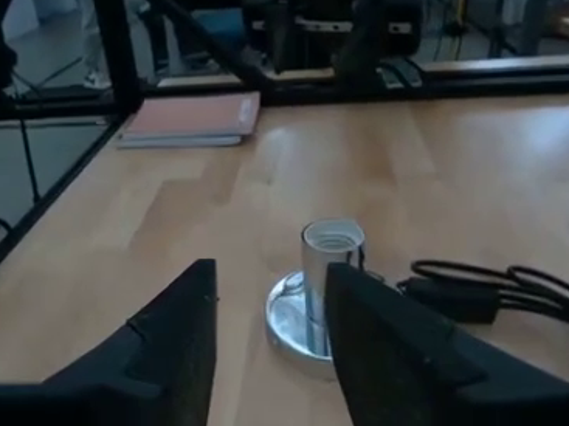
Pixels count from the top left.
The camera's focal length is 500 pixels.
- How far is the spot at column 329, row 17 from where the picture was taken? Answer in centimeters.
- 53.8 centimeters.
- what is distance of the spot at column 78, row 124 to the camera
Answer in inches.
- 32.0 inches.
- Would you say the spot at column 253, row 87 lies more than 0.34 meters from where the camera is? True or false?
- True.
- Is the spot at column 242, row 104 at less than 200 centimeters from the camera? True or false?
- True.
